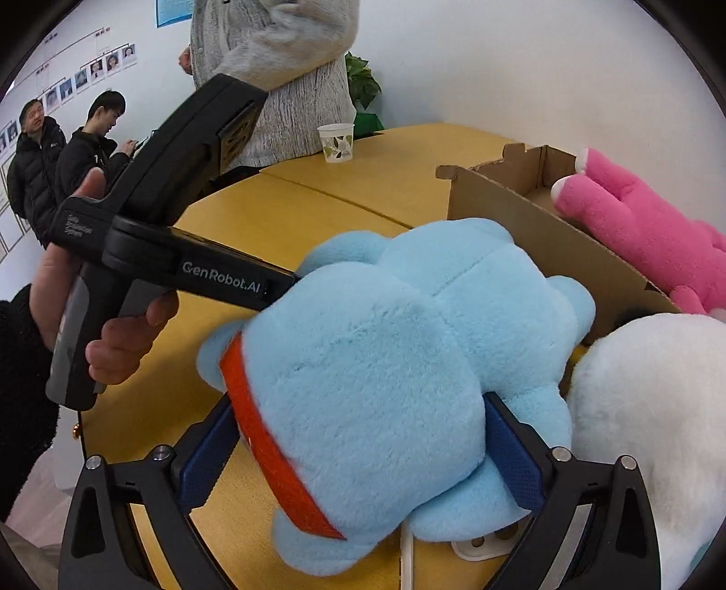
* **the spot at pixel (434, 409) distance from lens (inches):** 3.1
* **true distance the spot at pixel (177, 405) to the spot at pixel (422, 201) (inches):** 13.9
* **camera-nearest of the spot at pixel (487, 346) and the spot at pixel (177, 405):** spot at pixel (487, 346)
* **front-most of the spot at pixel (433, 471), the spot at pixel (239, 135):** spot at pixel (433, 471)
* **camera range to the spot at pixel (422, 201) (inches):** 13.4
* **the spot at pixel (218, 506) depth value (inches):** 4.6
